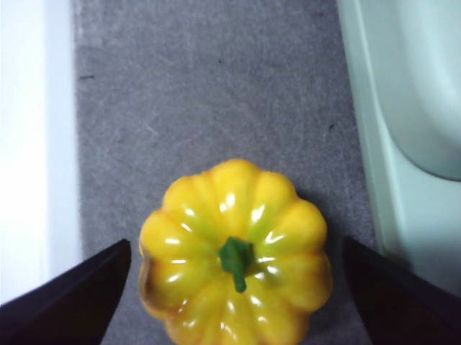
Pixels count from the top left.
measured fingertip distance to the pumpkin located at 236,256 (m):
0.010
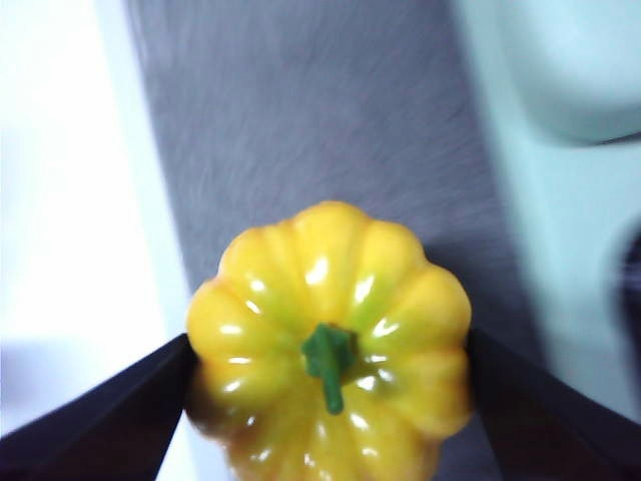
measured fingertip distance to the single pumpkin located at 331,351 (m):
0.023
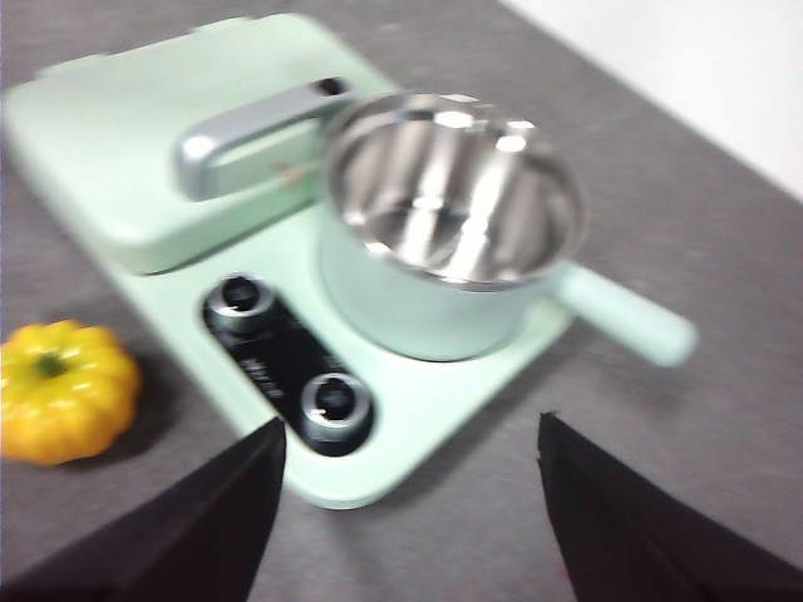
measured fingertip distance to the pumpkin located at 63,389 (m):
0.259
